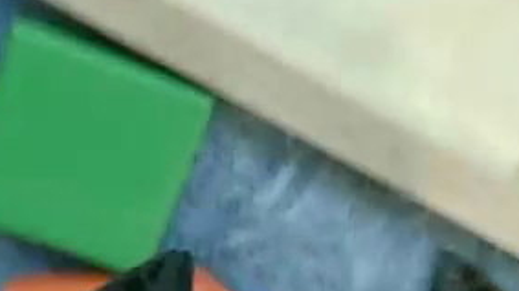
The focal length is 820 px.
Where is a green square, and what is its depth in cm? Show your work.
Position in the image: (83, 152)
Edges: (51, 245), (117, 53)
Apparent span = sqrt((117 - 51)**2 + (245 - 53)**2) = 203 px
Physical span ~ 3.5 cm
Depth = focal length * physical span / apparent span = 820 * 3.5 / 203 = 14.1 cm
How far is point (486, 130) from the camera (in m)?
0.136
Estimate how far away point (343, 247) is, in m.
0.145
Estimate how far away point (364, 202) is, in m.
0.143
